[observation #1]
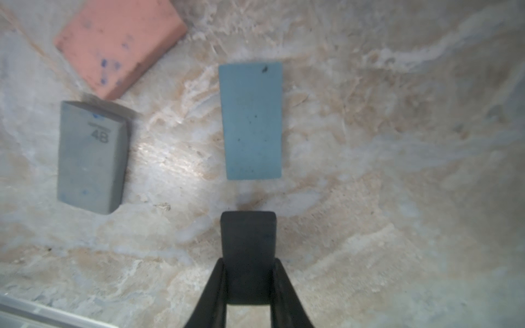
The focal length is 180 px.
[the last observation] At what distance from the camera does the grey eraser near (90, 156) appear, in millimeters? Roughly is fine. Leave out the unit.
81
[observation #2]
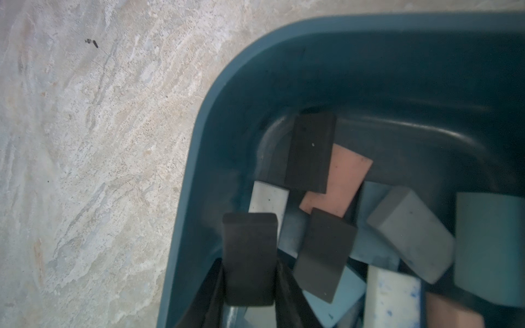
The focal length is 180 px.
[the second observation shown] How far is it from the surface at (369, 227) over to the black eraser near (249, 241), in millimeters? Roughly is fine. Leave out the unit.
73
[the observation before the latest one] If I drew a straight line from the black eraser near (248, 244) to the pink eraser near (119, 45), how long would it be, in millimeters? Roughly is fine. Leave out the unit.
89
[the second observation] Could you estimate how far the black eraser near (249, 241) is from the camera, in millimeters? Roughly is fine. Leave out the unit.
81
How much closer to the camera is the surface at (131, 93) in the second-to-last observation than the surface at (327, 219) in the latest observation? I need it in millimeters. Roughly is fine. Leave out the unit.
22
